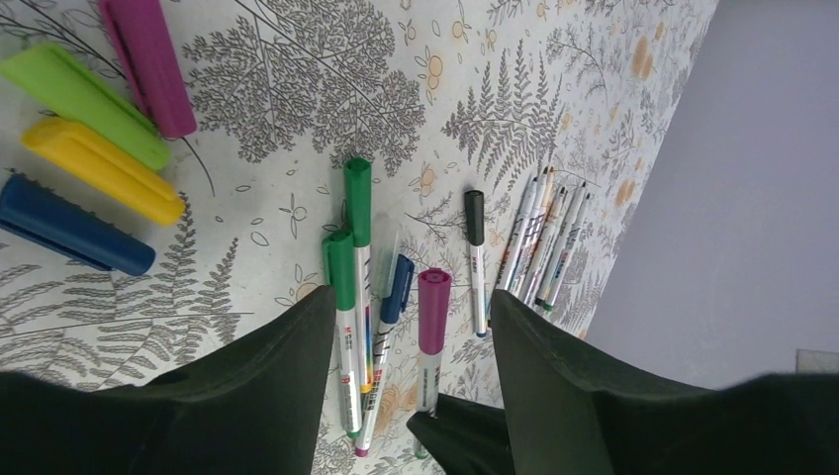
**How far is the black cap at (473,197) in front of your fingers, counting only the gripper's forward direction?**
approximately 0.118 m

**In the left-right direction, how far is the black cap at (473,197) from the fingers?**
right by 0.035 m

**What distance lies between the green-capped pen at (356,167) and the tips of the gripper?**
approximately 0.074 m

